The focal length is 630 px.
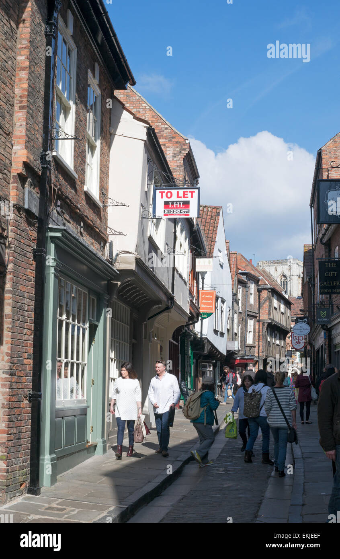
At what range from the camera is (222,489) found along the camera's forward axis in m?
8.89

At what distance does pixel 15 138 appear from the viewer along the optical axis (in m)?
7.68

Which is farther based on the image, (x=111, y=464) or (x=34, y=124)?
(x=111, y=464)

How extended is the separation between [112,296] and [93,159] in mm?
2577

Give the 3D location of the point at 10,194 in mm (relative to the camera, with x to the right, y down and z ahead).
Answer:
(-1875, -1003, 7438)

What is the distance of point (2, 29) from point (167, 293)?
33.0 ft

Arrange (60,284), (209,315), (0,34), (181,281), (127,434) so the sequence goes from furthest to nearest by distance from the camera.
(209,315), (181,281), (127,434), (60,284), (0,34)

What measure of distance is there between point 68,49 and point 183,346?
18185 mm

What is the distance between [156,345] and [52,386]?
1089 centimetres

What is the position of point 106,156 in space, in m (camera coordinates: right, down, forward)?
(-1.23, -2.38, 12.23)

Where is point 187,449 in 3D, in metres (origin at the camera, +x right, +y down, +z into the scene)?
(0.35, 3.51, 13.09)

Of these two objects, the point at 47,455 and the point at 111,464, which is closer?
the point at 47,455

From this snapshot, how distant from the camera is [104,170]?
12125mm

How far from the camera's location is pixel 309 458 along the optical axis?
12.2 m

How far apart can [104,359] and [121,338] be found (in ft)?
8.73

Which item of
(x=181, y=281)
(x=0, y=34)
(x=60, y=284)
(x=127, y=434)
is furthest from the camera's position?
(x=181, y=281)

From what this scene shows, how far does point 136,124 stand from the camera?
12727 millimetres

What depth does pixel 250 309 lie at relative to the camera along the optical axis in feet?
171

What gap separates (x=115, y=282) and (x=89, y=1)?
4877 mm

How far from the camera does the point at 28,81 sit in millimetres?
7840

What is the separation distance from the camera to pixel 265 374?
1285cm

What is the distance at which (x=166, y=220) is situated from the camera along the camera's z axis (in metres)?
17.5

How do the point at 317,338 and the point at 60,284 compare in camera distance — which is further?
the point at 317,338
